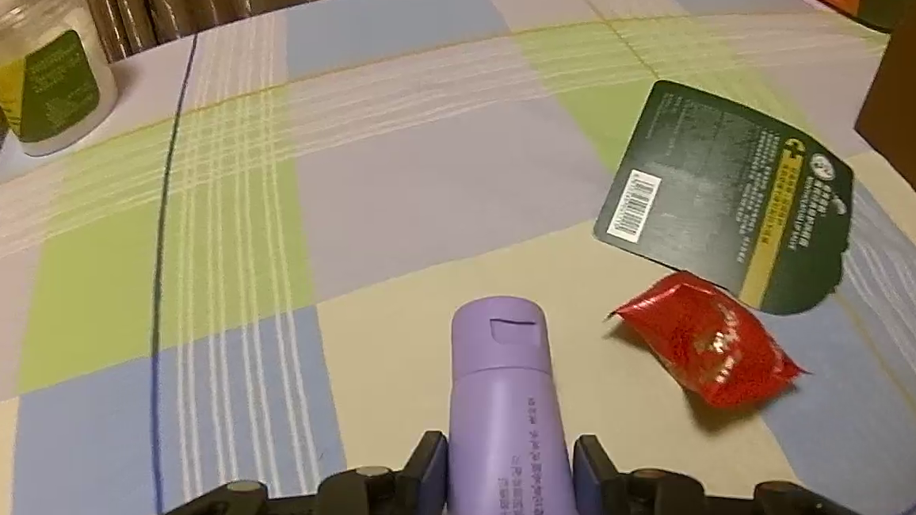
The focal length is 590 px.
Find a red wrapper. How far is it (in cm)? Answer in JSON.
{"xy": [711, 345], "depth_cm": 19.4}
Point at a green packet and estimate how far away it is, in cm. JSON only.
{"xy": [720, 191], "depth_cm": 25.0}
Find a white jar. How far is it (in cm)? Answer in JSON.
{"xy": [38, 44], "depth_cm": 23.8}
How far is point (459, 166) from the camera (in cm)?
28.1
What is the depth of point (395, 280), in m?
0.24
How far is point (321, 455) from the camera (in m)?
0.19
